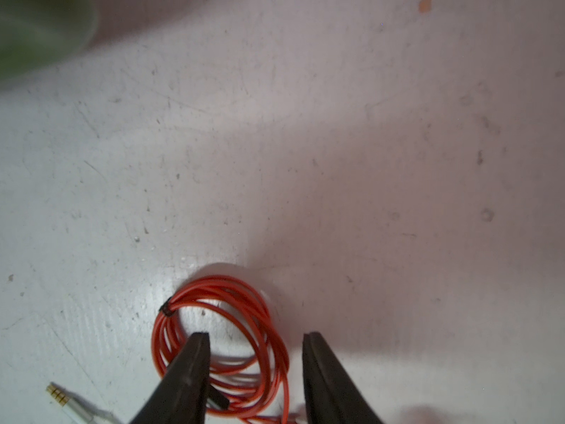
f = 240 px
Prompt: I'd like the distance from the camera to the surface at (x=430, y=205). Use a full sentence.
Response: In this image, the depth of the surface at (x=430, y=205) is roughly 10.3 cm.

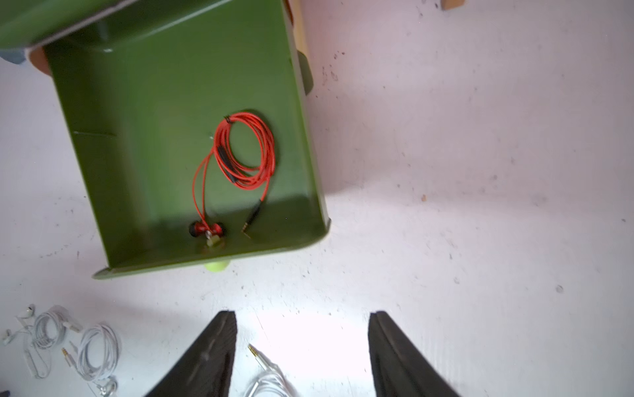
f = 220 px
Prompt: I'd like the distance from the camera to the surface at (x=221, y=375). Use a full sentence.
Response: In this image, the depth of the surface at (x=221, y=375) is roughly 8.0 cm.

